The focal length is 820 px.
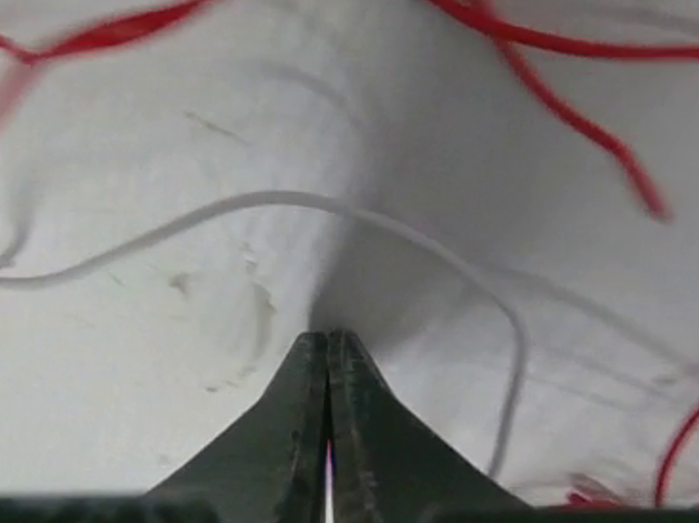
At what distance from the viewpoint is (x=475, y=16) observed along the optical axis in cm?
10.3

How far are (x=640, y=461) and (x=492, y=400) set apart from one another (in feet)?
0.101

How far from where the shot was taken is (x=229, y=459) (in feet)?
0.282

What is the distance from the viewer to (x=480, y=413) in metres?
0.154

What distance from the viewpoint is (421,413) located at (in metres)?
0.158

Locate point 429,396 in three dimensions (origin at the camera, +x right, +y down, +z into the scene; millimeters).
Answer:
(15, 25, 154)

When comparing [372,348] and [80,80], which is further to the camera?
[372,348]

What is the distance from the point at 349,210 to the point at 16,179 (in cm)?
5.9

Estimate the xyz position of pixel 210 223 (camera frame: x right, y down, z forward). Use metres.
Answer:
(-0.024, -0.007, 0.137)

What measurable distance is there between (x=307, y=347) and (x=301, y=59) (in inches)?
1.78

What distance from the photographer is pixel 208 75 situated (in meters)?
0.117

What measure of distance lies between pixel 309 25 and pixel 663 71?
0.046m

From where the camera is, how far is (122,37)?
0.116 metres

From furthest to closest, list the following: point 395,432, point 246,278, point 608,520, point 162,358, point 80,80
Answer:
point 162,358 → point 246,278 → point 80,80 → point 395,432 → point 608,520

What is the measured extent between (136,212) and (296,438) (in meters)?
0.063

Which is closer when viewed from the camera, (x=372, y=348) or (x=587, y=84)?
(x=587, y=84)

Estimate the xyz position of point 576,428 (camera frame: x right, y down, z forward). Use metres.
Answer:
(0.041, 0.031, 0.152)

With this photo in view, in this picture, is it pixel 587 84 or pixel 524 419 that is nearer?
pixel 587 84

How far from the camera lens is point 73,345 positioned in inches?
6.61

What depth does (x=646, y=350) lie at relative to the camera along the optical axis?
0.442 feet

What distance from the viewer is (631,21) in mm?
99

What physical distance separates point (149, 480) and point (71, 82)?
0.110 meters

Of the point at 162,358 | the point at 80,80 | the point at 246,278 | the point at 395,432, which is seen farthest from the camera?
the point at 162,358
